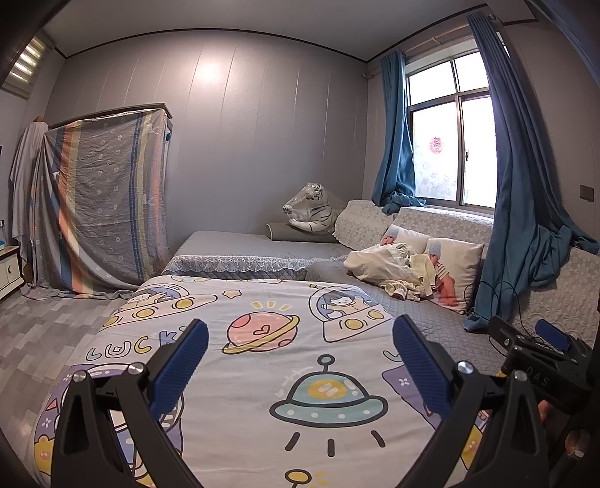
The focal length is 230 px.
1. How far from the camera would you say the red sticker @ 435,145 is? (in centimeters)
175.1 centimeters
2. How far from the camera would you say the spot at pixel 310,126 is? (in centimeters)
235.2 centimeters
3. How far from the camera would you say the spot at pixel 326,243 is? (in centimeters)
235.4 centimeters
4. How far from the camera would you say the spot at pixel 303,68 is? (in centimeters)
212.1 centimeters
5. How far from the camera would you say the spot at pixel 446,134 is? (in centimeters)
160.4 centimeters
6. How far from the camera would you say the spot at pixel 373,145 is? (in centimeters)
248.6 centimeters
